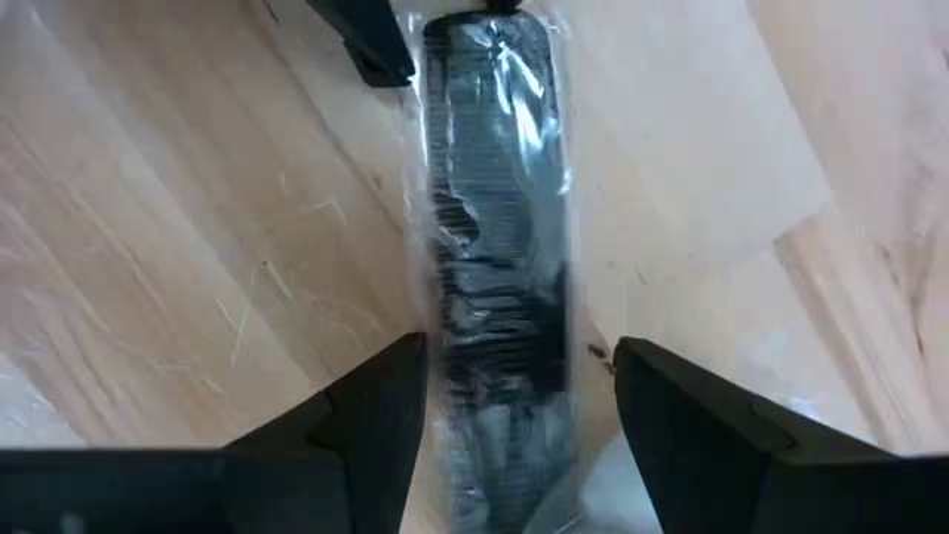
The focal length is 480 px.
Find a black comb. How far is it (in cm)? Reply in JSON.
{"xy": [496, 153], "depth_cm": 8.4}
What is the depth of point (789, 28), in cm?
9.6
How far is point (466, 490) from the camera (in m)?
0.093
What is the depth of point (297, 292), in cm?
8.5
